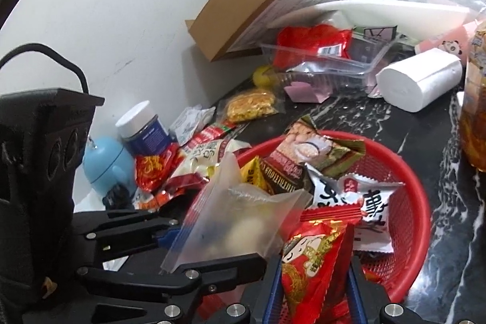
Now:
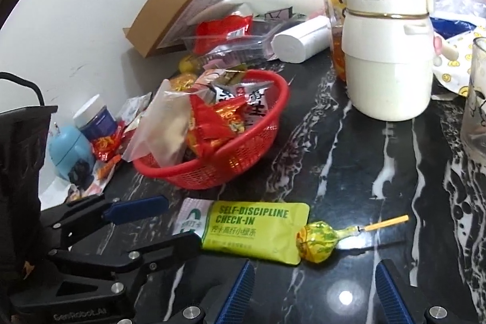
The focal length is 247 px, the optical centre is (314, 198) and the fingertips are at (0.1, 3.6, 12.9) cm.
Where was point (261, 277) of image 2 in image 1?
out of view
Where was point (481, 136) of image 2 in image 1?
out of view
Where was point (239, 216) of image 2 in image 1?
out of view
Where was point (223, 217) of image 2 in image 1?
out of view
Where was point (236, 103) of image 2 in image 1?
[345, 215]
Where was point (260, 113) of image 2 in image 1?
[376, 230]
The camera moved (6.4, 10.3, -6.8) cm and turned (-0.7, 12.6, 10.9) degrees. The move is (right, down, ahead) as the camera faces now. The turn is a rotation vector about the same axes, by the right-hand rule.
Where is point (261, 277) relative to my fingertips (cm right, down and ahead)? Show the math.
Match in image 1: out of view, so can't triangulate
Depth by eye ≈ 17.1 cm
Right of the camera ≈ -3.9 cm
Down from the camera ≈ 5.8 cm
From the fingertips = (right, down, depth) - fingertips = (-3.9, 5.8, 17.1) - (0.1, 3.6, 12.9) = (-4.0, 2.2, 4.2) cm
Between the fingers? no
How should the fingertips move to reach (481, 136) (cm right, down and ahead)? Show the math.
Match in image 1: out of view, so can't triangulate
Depth by eye ≈ 18.0 cm
Right of the camera ≈ 14.9 cm
Down from the camera ≈ -5.6 cm
From the fingertips = (right, down, depth) - fingertips = (14.9, -5.6, 18.0) - (0.1, 3.6, 12.9) = (14.8, -9.2, 5.1) cm
Between the fingers? no
